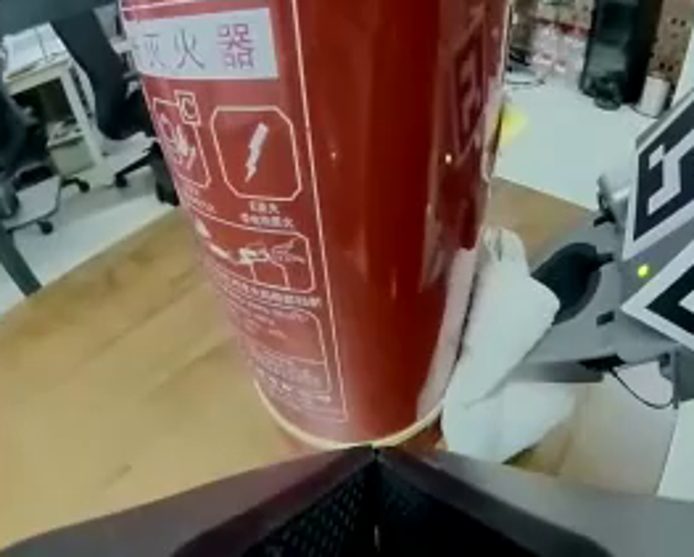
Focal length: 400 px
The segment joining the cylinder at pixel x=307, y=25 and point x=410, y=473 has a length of 10.4 centimetres.
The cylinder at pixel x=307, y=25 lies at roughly 7.2 centimetres from the camera.
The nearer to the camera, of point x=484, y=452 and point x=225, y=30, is point x=225, y=30.
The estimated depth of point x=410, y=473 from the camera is 9.2 centimetres.
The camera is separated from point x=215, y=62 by 8.0 centimetres.
